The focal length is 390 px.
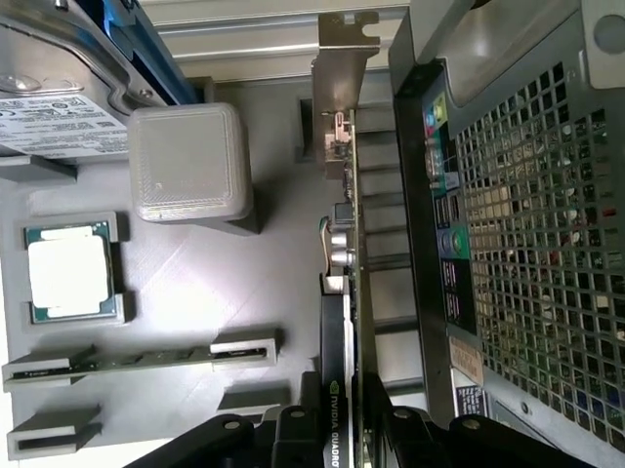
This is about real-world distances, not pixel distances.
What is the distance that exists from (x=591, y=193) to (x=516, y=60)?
0.063 metres

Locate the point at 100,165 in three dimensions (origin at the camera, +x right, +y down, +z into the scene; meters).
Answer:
(-0.125, -0.043, 0.226)

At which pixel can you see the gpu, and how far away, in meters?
(335, 331), 0.137 meters

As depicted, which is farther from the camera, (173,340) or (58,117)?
(173,340)

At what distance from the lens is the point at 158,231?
233 millimetres

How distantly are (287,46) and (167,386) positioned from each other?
226 mm

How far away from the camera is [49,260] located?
0.711ft

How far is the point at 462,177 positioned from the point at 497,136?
0.126 ft

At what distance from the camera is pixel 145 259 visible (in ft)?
0.761

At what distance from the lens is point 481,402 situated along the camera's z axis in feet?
0.740

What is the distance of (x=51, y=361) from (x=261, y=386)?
0.117 m

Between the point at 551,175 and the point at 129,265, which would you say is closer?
the point at 551,175

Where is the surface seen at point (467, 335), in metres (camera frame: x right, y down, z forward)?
(0.083, 0.052, 0.204)

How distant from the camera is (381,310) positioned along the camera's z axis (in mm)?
242

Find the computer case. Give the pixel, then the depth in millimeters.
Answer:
(527,243), 143 millimeters

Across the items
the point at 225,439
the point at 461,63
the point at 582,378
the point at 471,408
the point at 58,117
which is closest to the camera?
the point at 225,439

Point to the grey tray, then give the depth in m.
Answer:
(195,293), 0.233 m

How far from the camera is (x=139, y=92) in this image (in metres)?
0.132

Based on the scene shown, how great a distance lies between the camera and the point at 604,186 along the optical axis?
10.4 centimetres

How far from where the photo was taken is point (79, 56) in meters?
0.106
